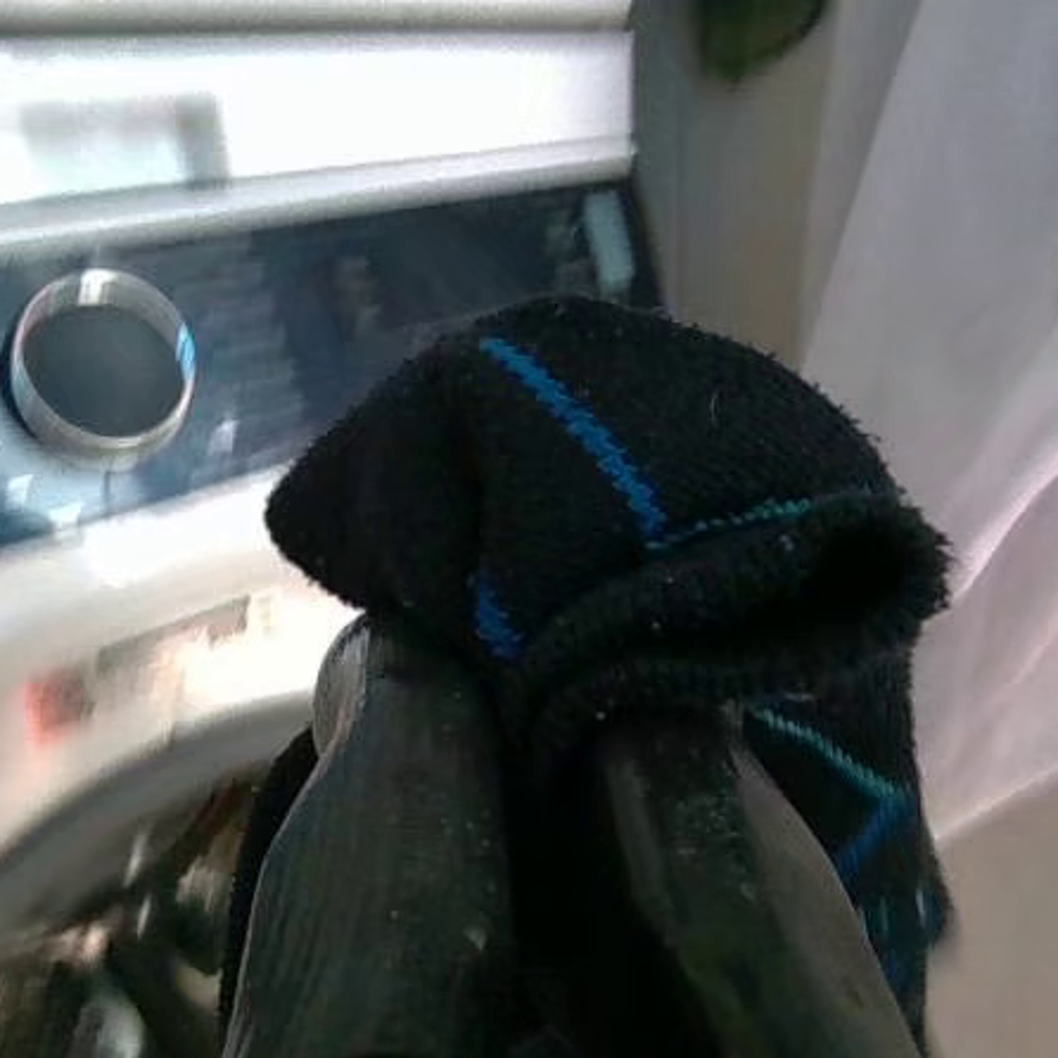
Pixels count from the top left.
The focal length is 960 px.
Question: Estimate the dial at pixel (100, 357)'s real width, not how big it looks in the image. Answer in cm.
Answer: ~5.3cm.

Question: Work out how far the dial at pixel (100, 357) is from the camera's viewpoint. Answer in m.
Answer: ~0.290m.

